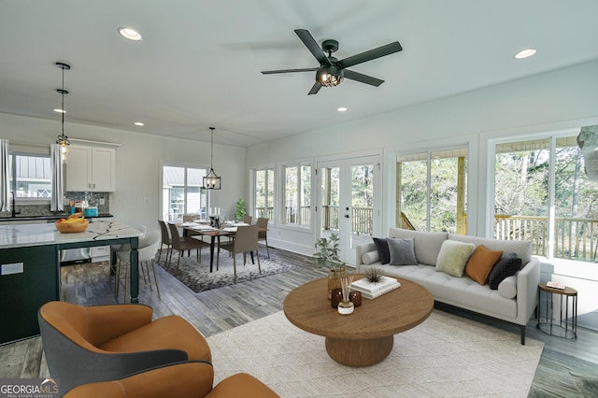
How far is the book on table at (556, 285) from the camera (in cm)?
280.2
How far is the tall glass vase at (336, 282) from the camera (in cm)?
229.1
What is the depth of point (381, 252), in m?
3.762
